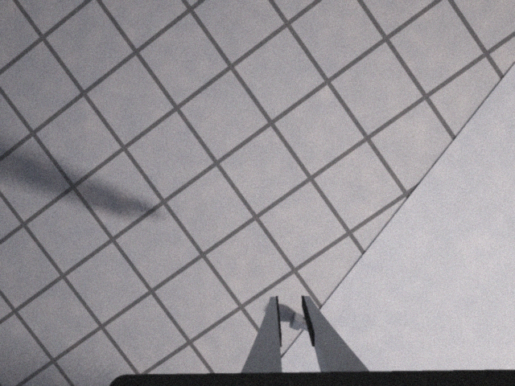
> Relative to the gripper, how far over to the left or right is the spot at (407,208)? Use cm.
Right by 7.5 cm
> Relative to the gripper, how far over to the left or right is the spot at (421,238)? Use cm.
Right by 8.4 cm
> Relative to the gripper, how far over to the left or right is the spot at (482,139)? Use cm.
Right by 11.7 cm
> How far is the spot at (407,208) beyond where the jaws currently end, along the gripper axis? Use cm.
Around 4.6 cm
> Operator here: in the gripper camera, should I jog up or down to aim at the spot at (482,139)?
Up
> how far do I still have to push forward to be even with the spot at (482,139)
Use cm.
Around 4.6 cm
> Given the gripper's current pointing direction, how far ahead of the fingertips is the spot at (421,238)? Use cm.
Around 4.5 cm
